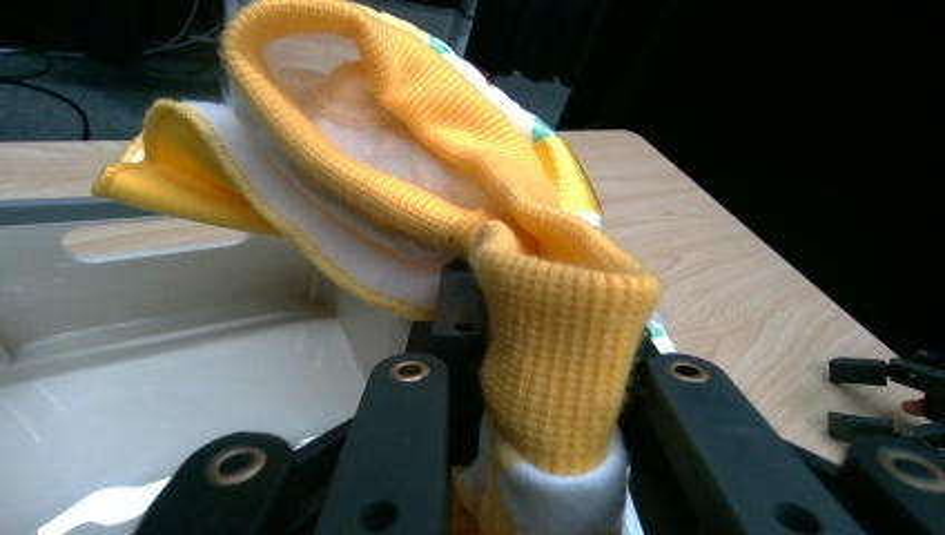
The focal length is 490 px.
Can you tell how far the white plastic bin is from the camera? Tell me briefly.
About 26.4 cm.

